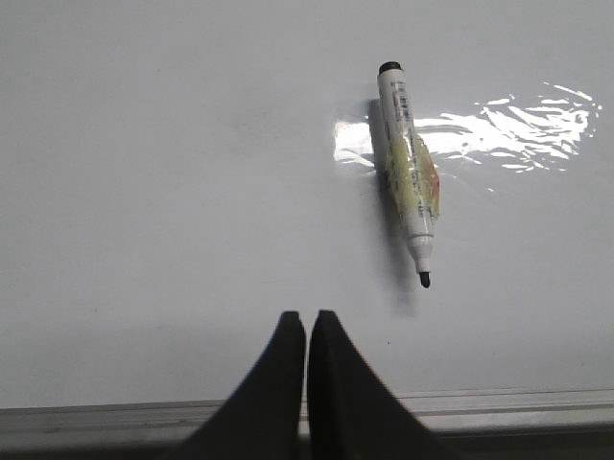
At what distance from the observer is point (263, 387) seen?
79 mm

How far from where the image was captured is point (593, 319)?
25.1 cm

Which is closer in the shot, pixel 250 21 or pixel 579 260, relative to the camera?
pixel 579 260

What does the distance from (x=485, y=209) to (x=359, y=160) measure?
0.253 feet

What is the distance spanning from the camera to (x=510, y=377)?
0.792ft

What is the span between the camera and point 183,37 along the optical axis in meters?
0.302

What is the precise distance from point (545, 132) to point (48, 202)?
0.953 ft

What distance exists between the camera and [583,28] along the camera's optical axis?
0.314m

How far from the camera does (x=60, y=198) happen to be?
0.865 ft

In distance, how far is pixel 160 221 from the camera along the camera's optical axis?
26.2cm

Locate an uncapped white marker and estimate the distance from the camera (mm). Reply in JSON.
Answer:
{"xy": [408, 168], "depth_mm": 250}

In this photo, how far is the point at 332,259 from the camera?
259mm

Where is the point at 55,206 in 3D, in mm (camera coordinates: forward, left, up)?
(262, 139, 2)

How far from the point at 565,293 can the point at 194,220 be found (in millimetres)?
205

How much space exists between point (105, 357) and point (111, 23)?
0.672 ft

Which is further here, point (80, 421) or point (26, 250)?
point (26, 250)

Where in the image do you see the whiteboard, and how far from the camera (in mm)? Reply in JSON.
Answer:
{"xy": [174, 192], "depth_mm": 268}

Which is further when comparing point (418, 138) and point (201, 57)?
point (201, 57)

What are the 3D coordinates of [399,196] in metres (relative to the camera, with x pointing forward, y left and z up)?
(0.250, -0.048, 0.007)
